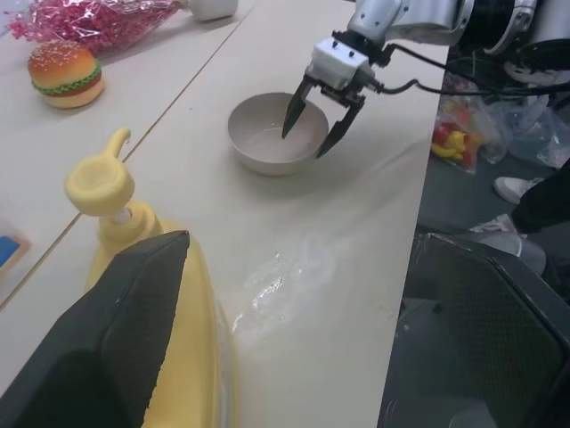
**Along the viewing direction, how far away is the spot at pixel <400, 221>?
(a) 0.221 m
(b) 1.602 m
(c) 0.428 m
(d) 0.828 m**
c

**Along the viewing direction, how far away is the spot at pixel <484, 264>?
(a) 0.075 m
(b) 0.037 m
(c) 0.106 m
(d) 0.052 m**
a

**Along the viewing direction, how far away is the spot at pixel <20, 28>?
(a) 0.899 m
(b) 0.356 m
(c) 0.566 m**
c

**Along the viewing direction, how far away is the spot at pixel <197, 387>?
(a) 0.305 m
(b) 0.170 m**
b

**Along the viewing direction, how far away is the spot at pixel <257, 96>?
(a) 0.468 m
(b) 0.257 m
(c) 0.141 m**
a

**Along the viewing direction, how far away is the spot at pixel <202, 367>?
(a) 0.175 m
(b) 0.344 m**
a

